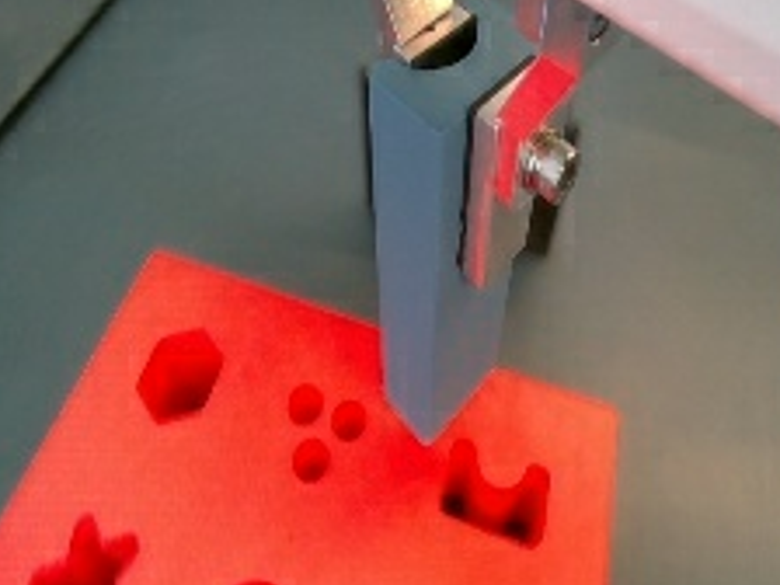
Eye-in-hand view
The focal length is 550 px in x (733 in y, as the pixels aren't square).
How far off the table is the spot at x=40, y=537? Its height is 0.05 m.
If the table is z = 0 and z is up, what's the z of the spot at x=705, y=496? Its height is 0.00 m.
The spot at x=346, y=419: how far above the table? Its height is 0.04 m.
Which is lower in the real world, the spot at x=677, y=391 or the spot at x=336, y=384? The spot at x=677, y=391 is lower.
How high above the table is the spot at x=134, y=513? It's 0.05 m up.
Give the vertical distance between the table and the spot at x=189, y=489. It's 0.05 m up.
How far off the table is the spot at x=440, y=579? Its height is 0.05 m.
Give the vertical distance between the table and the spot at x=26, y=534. Its height is 0.05 m.
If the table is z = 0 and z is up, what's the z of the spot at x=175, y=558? Its height is 0.05 m.
